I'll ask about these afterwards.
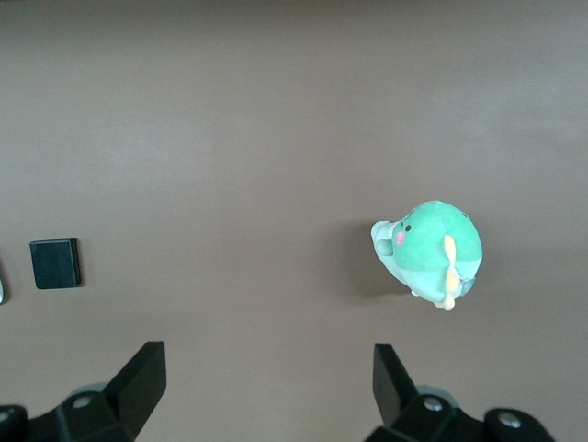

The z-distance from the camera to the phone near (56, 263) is 0.603 m.
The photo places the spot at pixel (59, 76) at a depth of 0.584 m.
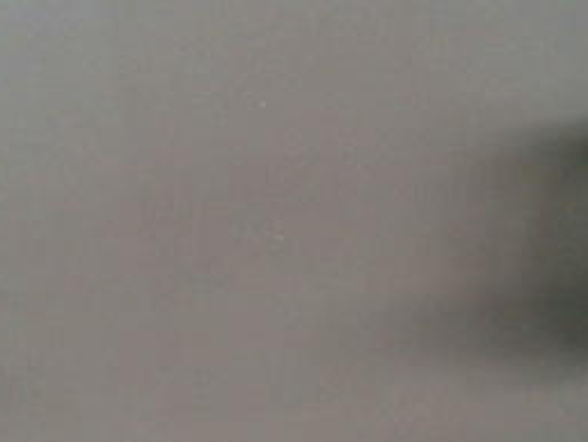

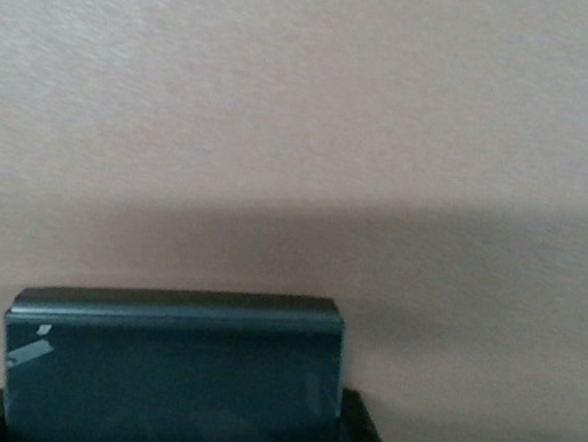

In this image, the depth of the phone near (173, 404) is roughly 0.133 m.
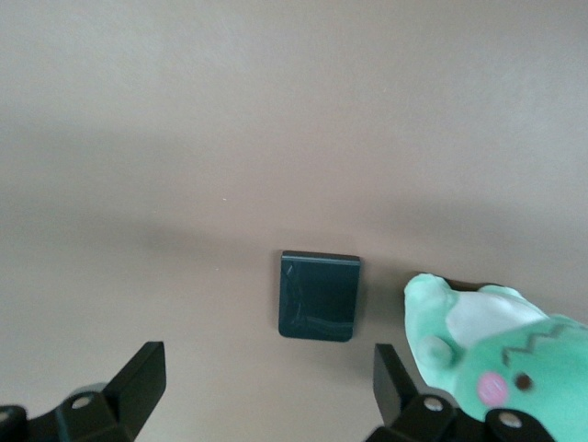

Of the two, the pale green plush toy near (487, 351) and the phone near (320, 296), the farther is the phone.
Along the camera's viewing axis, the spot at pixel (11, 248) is 0.354 m out.
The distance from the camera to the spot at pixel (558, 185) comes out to 0.299 m.
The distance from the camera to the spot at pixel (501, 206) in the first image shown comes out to 0.574 m.
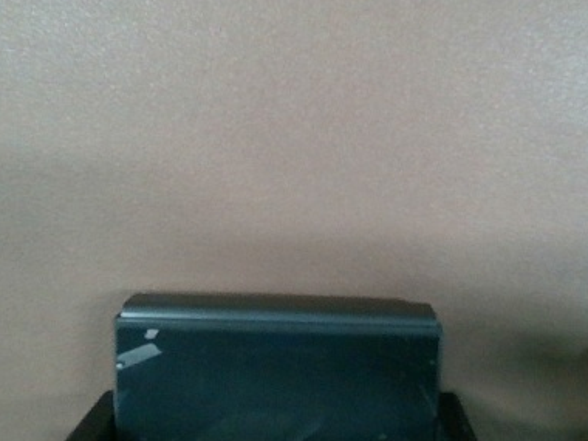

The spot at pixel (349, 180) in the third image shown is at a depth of 0.147 m.
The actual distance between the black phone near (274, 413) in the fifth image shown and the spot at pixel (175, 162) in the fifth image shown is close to 0.063 m.
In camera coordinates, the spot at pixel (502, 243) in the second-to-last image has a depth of 0.316 m.
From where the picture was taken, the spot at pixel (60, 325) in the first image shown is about 0.632 m away.
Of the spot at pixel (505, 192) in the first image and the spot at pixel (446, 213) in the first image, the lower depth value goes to the spot at pixel (446, 213) in the first image.
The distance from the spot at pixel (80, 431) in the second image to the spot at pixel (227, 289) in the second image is 0.122 m.
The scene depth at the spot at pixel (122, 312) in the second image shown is 0.480 m.
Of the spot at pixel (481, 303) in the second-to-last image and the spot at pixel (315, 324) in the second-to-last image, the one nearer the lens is the spot at pixel (481, 303) in the second-to-last image.
